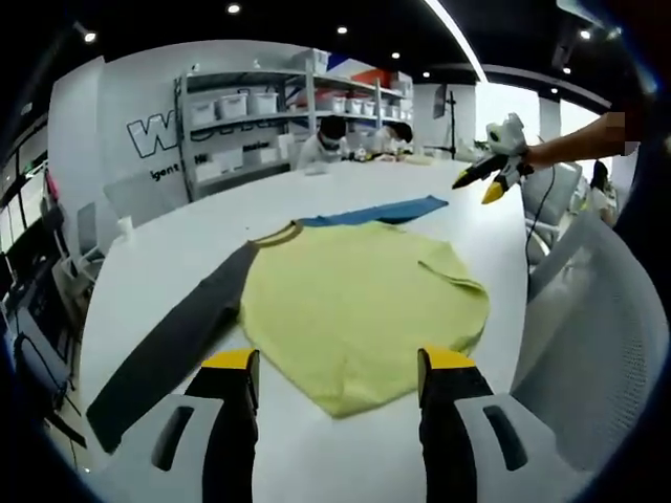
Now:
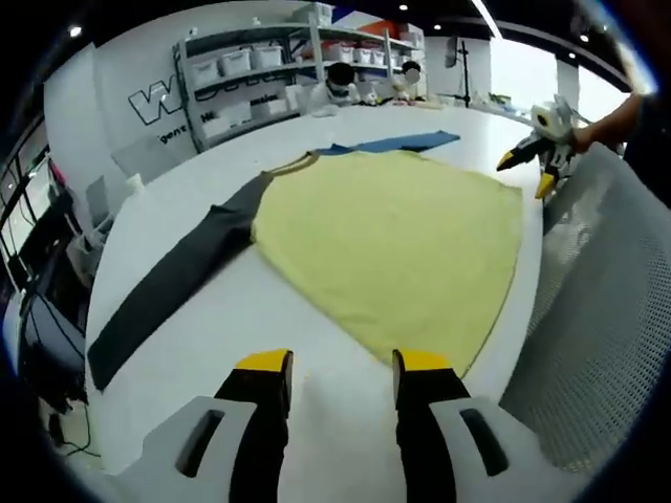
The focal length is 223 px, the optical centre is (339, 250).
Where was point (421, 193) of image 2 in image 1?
[405, 277]
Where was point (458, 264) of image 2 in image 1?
hidden
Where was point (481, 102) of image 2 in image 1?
[466, 150]
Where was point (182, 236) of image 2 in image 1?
[173, 306]
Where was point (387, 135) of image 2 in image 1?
[372, 203]
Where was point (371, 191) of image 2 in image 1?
[356, 276]
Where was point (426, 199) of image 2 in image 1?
[408, 285]
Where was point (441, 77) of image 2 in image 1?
[429, 127]
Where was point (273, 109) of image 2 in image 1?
[264, 158]
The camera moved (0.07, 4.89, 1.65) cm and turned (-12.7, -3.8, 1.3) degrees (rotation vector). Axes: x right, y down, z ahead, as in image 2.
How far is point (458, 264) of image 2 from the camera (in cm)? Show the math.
Match in image 1: hidden, so can't triangulate
Estimated depth ≈ 19.0 cm
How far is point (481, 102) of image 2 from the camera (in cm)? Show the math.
Match in image 1: (466, 150)
Lens distortion: too large to triangulate
Estimated depth ≈ 219.1 cm
